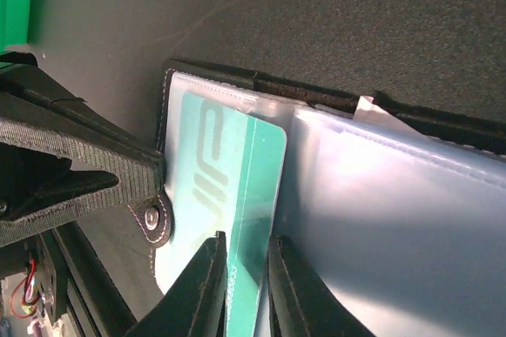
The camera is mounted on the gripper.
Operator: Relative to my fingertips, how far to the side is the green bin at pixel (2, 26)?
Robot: 22.9 centimeters to the left
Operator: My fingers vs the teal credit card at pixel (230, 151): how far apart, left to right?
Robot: 0.5 centimeters to the left
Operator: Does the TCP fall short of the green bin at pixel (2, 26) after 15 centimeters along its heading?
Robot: yes
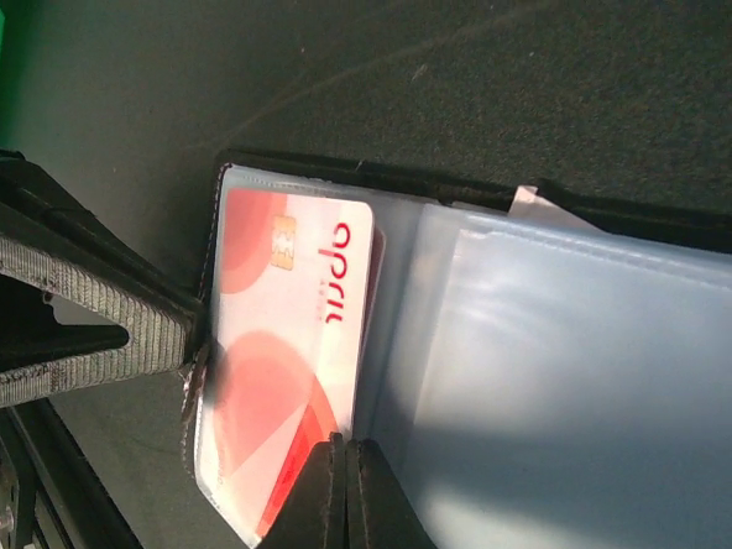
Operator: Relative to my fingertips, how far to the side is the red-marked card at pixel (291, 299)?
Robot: 1.2 centimeters to the left
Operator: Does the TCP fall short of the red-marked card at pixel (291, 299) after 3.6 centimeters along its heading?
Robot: no
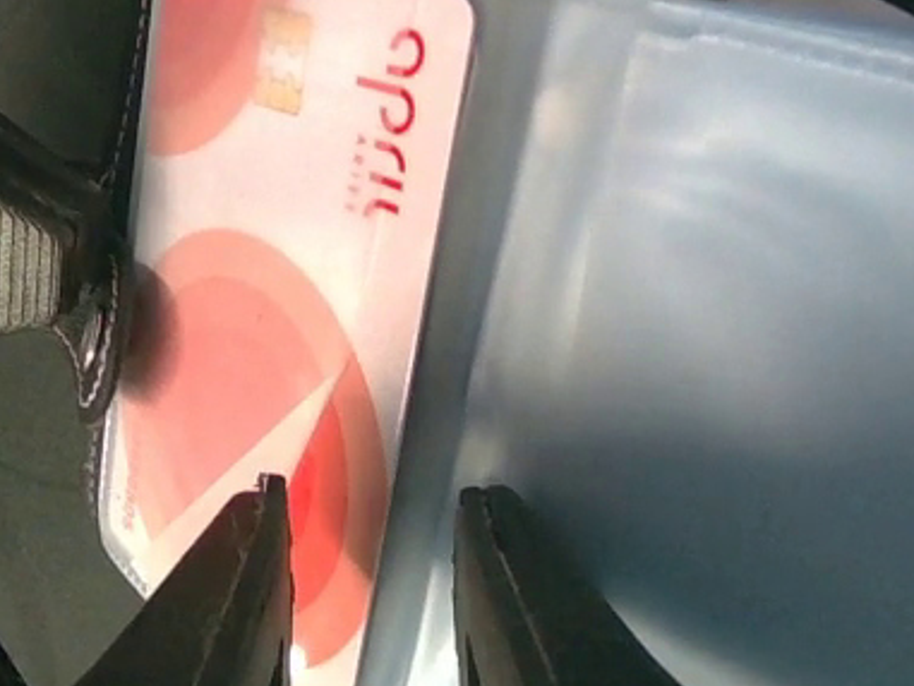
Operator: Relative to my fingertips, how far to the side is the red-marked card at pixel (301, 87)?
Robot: 0.8 centimeters to the left
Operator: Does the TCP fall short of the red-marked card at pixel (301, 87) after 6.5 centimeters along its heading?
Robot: no
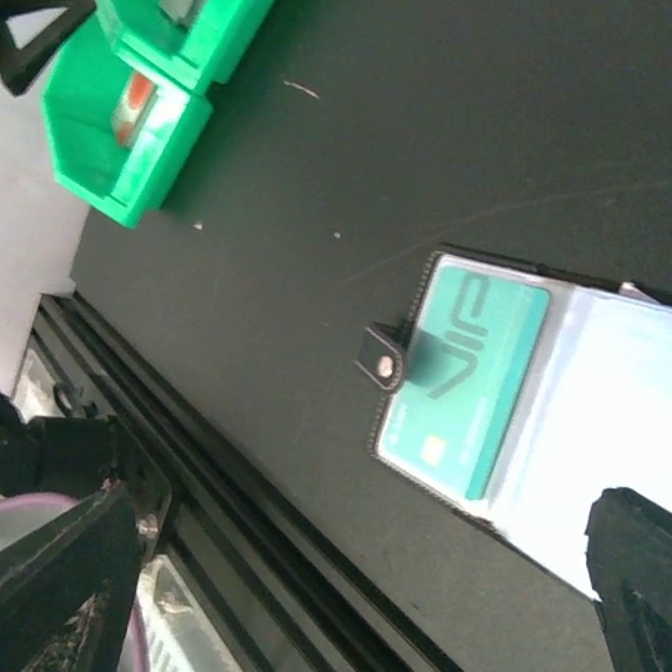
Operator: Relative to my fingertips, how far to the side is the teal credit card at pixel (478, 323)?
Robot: 4.8 centimeters to the right
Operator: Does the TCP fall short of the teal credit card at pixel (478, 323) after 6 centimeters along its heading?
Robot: yes
